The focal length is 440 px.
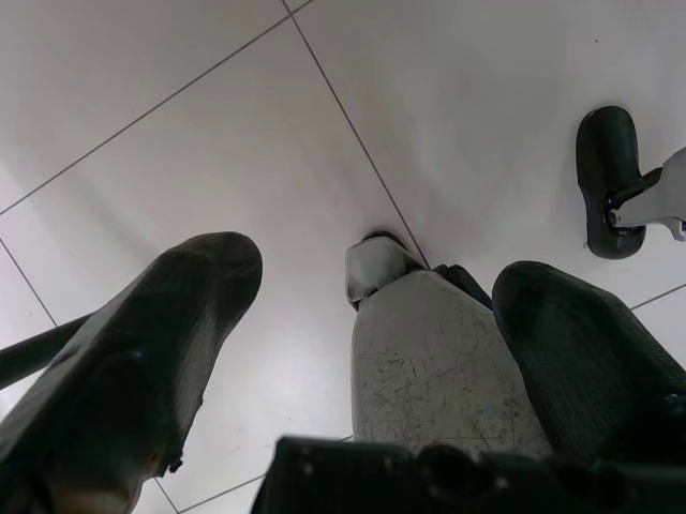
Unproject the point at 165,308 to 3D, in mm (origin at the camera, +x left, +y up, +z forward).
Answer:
(27, -8, 65)

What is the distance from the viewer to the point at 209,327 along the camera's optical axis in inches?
2.98

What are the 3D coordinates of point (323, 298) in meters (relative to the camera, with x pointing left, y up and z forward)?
(0.033, -0.055, 0.598)

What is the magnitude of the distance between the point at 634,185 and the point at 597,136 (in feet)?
0.256

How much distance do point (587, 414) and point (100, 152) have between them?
663 millimetres

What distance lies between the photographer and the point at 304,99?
0.552 m

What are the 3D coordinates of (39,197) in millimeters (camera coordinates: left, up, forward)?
(437, 87, 611)

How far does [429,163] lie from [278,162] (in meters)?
0.196

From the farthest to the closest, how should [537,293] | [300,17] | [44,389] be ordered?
[300,17]
[537,293]
[44,389]

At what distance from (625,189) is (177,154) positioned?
0.557 metres

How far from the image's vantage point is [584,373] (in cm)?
7.0

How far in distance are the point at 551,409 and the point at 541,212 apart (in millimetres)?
534

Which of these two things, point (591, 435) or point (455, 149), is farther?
point (455, 149)

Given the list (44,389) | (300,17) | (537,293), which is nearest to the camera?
(44,389)

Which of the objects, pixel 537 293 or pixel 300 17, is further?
pixel 300 17

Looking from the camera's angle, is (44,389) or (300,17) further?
(300,17)

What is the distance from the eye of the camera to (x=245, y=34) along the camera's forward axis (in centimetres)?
54.3

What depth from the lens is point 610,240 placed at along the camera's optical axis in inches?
20.99

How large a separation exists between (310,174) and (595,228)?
36.9cm

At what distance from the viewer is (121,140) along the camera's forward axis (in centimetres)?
58.2

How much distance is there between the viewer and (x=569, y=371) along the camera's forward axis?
0.074 m

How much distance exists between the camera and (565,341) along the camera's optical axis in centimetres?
7.6

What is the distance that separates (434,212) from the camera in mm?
571
